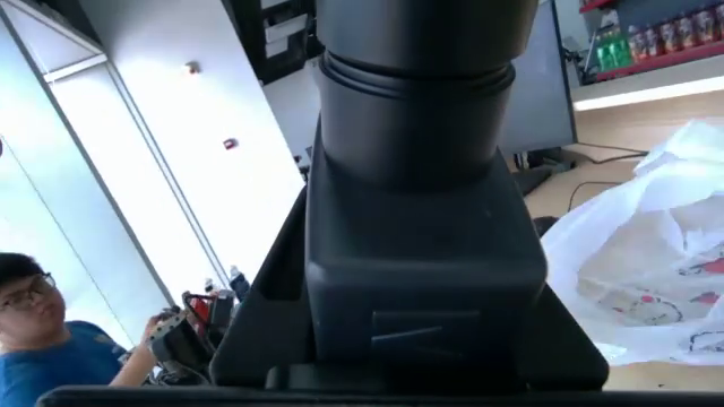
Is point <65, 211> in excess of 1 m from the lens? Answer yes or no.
yes
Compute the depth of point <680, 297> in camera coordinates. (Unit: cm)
33.8 cm
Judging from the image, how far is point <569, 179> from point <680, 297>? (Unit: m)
0.554 m
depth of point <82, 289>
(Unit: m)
2.121 m
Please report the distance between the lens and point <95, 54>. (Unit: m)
3.222 m
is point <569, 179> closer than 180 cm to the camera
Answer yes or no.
yes
